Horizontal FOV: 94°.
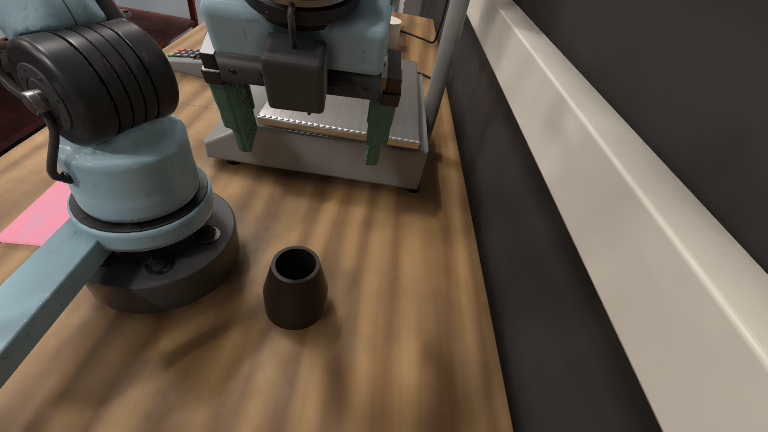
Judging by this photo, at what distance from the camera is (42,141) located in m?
0.532

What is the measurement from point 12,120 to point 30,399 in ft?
6.371

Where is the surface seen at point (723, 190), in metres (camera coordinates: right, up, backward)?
(0.177, 0.013, -0.186)

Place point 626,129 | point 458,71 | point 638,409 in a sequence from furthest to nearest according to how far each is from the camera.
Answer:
point 458,71 → point 626,129 → point 638,409

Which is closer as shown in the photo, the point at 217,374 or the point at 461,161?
the point at 217,374

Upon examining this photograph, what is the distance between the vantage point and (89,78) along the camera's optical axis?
24.3 cm

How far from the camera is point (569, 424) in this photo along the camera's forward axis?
278 millimetres

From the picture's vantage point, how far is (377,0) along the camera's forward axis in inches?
7.66

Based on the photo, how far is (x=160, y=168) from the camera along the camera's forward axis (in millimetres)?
303

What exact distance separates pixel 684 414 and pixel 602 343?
4.31 inches

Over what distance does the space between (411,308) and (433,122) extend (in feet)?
1.163

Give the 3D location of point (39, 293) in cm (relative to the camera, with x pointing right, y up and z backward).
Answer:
(-26.5, -6.0, -27.5)

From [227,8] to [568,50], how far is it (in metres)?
0.330

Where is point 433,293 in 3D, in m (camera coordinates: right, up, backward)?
(0.061, -0.096, -0.444)

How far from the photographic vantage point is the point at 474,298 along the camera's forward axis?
1.471ft

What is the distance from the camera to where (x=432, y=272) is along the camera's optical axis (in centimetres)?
46.8

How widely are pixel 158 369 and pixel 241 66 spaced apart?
289mm

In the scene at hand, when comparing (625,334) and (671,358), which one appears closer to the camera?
(671,358)

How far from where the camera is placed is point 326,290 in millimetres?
382

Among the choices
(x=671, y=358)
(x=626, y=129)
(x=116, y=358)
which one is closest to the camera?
(x=671, y=358)

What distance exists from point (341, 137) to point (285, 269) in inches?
8.58

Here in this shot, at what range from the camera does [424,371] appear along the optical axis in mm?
370

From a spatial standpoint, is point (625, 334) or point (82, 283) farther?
point (82, 283)
